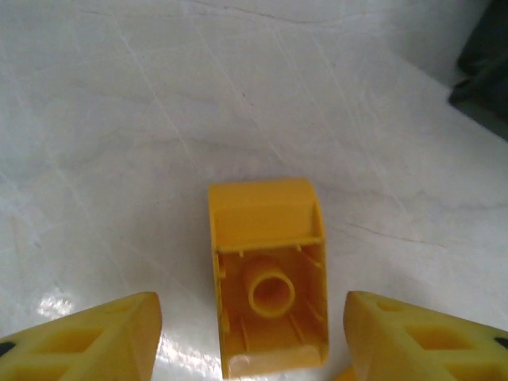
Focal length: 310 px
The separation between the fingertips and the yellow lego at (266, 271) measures 1.4 cm.
